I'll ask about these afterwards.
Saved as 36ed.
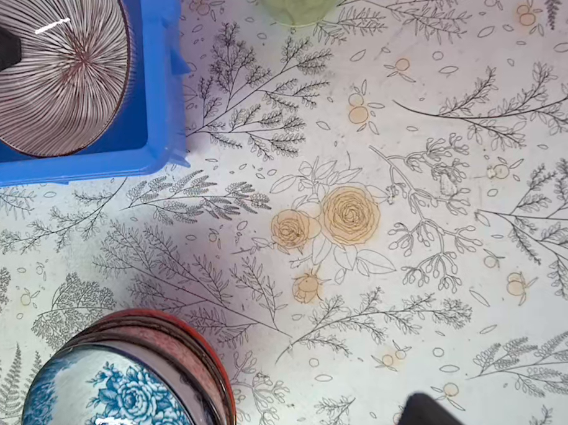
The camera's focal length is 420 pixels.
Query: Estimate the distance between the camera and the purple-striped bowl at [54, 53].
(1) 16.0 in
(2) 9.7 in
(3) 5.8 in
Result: 2
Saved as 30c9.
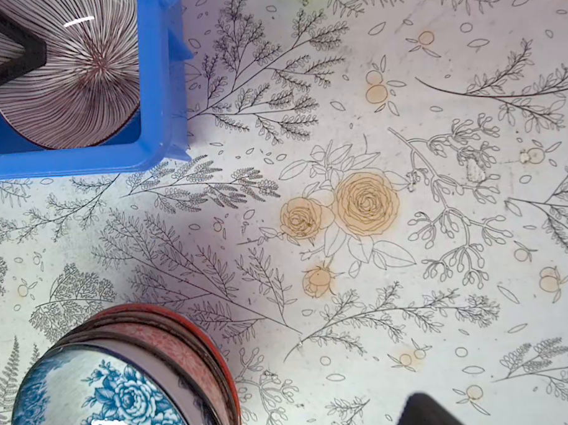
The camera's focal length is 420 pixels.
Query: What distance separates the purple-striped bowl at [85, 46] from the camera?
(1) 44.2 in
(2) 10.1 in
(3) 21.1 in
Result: 2
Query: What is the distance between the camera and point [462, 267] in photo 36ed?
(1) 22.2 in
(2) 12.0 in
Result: 2
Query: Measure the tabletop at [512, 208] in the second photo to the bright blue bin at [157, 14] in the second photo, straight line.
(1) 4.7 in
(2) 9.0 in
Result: 2
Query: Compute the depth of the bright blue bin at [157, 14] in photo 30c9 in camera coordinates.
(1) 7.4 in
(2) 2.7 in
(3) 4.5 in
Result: 1
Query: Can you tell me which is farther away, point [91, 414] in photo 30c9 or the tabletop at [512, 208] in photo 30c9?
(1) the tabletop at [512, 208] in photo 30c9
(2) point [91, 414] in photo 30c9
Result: 1
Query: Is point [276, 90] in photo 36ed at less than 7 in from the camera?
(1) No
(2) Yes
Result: 1
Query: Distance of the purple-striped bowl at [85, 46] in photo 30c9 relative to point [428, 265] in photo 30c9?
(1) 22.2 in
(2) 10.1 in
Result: 2
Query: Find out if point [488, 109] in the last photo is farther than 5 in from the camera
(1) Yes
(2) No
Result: 1
